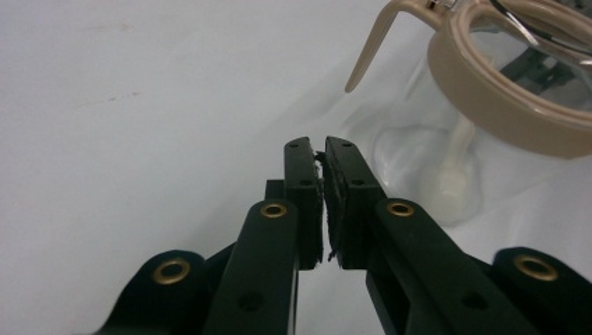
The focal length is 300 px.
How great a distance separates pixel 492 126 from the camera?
0.359 ft

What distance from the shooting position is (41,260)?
141 mm

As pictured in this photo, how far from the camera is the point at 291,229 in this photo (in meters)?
0.069

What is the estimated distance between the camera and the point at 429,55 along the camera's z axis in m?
0.124

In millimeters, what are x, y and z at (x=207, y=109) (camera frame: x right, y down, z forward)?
(-58, -38, 197)

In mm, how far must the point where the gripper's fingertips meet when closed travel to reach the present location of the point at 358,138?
99

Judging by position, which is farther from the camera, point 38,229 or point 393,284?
point 38,229

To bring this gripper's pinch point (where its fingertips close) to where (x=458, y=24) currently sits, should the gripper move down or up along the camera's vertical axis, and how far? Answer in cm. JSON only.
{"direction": "up", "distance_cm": 5.8}

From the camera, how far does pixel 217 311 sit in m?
0.049

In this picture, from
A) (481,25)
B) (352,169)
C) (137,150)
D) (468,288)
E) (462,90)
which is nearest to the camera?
(468,288)

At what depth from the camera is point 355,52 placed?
0.249 meters

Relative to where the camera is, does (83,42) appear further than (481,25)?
Yes

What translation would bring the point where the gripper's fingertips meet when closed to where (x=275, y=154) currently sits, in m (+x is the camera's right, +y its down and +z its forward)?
(-0.022, -0.010, 0.076)

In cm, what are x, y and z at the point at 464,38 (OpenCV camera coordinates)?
(6.3, -4.9, 11.3)

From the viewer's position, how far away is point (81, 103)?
0.187 m

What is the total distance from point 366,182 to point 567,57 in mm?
121

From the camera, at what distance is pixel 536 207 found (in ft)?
0.632

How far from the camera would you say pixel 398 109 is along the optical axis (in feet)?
0.726

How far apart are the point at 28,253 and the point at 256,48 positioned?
0.188 m

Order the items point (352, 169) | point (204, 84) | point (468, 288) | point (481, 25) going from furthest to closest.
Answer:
point (204, 84), point (481, 25), point (352, 169), point (468, 288)

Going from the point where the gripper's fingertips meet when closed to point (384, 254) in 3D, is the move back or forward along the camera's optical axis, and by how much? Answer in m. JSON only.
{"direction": "back", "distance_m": 0.043}

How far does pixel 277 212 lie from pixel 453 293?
4.2cm

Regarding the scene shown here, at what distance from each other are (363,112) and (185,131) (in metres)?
0.121

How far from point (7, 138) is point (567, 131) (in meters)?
0.261

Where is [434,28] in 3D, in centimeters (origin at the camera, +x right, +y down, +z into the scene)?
(5.9, -5.9, 12.8)

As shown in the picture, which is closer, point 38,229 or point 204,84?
point 38,229

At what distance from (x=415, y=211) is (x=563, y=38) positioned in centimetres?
12.5
